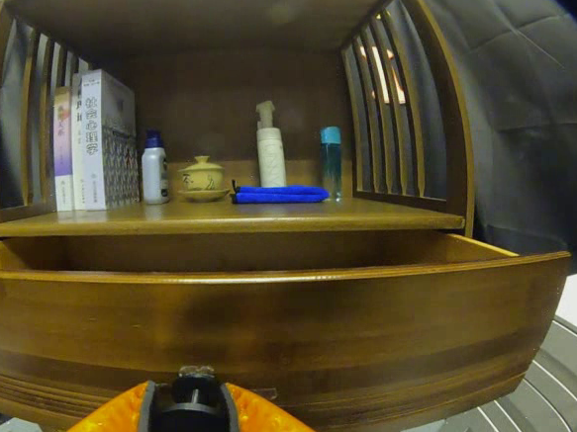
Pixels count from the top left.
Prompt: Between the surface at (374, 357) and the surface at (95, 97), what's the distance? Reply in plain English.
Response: Around 49.3 centimeters, point to point.

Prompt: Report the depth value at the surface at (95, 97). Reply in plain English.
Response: Maybe 38.9 centimeters.

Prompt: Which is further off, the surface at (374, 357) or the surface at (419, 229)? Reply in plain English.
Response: It's the surface at (419, 229).

